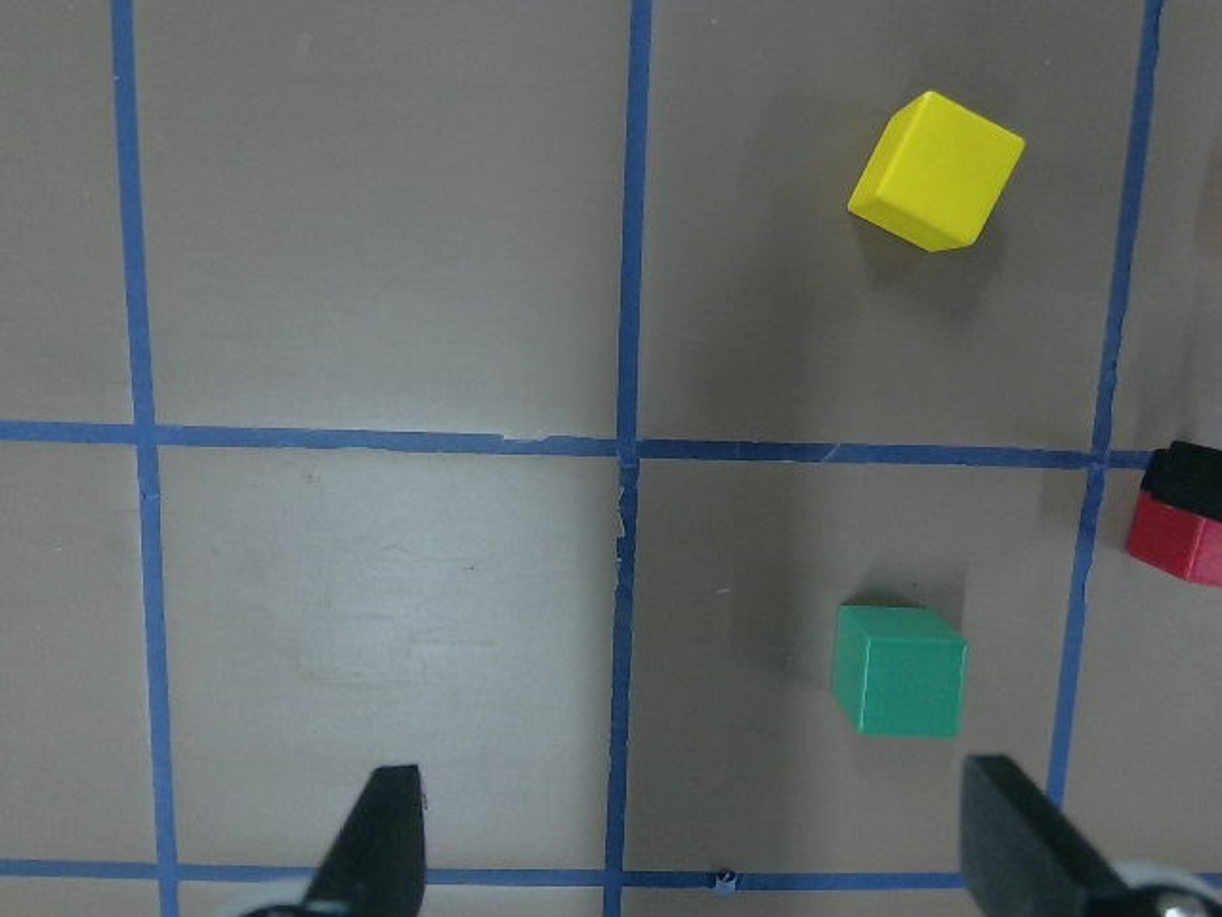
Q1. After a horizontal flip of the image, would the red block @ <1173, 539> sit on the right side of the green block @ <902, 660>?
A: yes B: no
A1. B

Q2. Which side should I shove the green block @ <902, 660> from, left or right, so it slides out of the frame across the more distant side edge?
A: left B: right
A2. B

